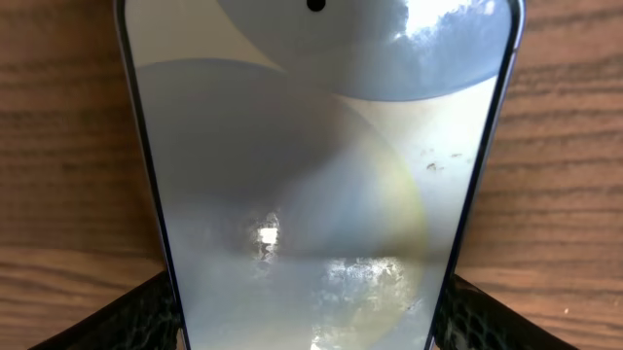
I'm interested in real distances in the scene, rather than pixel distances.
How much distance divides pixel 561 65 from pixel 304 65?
57 millimetres

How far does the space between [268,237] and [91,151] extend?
4.9 cm

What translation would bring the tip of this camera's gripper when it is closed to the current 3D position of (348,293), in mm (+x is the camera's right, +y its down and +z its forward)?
(10, -2, -11)

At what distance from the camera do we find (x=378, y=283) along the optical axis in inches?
3.24

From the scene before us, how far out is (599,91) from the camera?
7.1 cm

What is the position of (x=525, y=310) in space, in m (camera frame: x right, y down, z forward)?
(0.068, 0.043, 0.100)

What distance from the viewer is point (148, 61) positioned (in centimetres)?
6.1

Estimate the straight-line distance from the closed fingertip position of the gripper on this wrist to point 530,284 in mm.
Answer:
67

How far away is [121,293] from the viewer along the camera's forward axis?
10.0 cm

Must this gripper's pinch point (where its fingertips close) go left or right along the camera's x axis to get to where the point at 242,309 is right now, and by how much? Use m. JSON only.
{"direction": "left", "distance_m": 0.018}

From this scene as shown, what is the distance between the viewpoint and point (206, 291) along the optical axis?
86 millimetres

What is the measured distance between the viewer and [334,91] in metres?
0.062

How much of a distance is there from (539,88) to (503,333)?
2.12 inches

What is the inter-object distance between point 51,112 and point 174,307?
0.059m

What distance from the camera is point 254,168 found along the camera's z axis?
0.230 feet

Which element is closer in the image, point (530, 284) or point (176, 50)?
point (176, 50)

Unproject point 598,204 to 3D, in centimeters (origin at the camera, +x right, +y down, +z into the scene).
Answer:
(7.6, 0.8, 8.3)

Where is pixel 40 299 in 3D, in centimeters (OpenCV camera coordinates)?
(-8.8, 4.0, 10.2)

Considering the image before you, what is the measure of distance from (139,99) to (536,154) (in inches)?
3.64

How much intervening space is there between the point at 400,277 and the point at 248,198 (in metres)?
0.044

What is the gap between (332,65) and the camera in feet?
0.198

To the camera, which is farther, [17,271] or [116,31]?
[17,271]

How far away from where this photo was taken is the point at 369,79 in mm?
61

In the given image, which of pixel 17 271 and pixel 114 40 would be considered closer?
pixel 114 40
